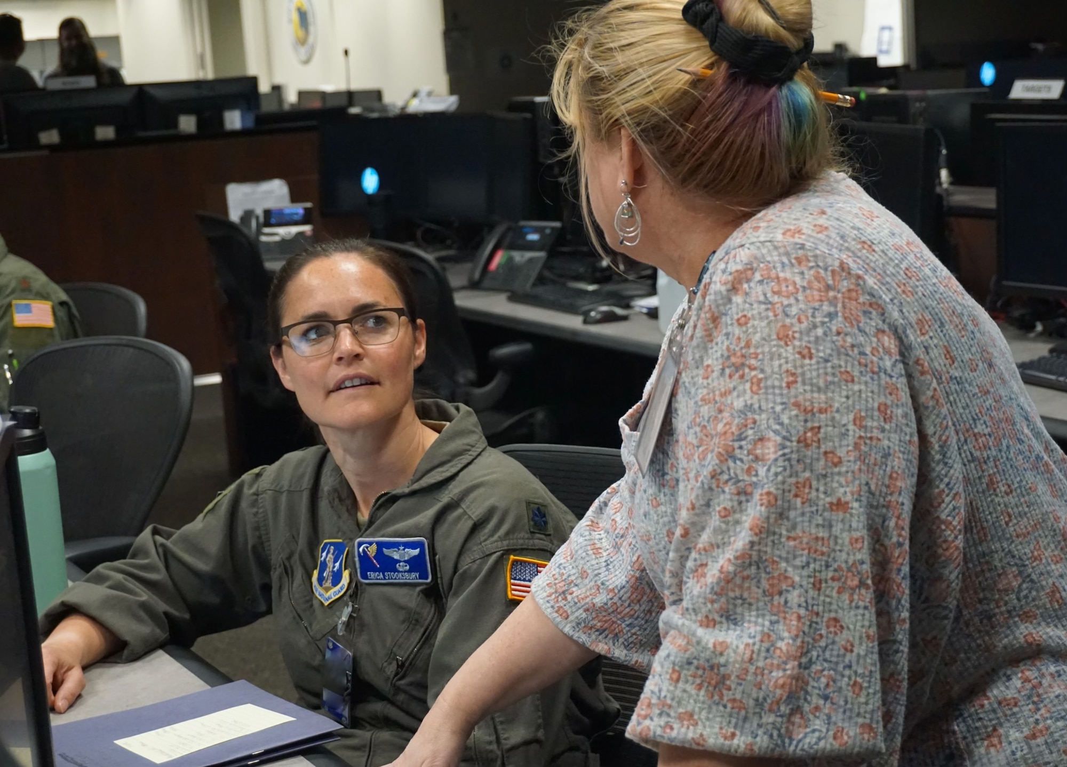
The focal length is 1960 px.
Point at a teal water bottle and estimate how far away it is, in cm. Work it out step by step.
Pixel: (40, 505)
Endpoints: (28, 407), (49, 604)
Size in pixels = sqrt((49 - 28)^2 + (604 - 407)^2) = 198 px
Actual size: about 23.9 cm
Distance = focal length * actual size / size in pixels = 1960 * 23.9 / 198 = 236.6 cm
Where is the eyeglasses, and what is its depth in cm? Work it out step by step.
Pixel: (327, 330)
Endpoints: (283, 338), (406, 314)
Size in pixels = sqrt((406 - 283)^2 + (338 - 314)^2) = 125 px
Actual size: about 15.4 cm
Distance = focal length * actual size / size in pixels = 1960 * 15.4 / 125 = 241.5 cm
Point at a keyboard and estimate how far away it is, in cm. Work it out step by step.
Pixel: (580, 295)
Endpoints: (508, 298), (654, 291)
Size in pixels = sqrt((654 - 508)^2 + (298 - 291)^2) = 146 px
Actual size: about 32.5 cm
Distance = focal length * actual size / size in pixels = 1960 * 32.5 / 146 = 436.3 cm
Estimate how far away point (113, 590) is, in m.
2.34
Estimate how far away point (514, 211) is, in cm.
501.5
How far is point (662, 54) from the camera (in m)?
1.69
